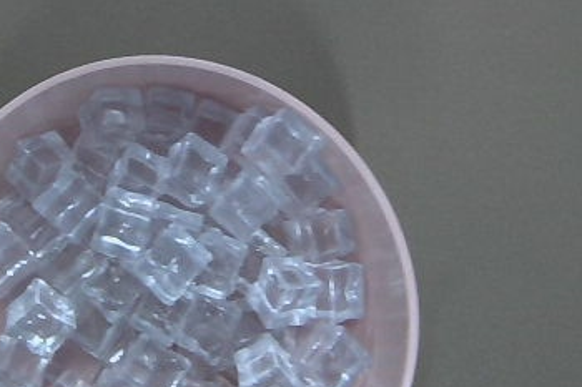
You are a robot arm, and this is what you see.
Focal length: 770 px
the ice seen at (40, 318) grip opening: 1.1 inches.
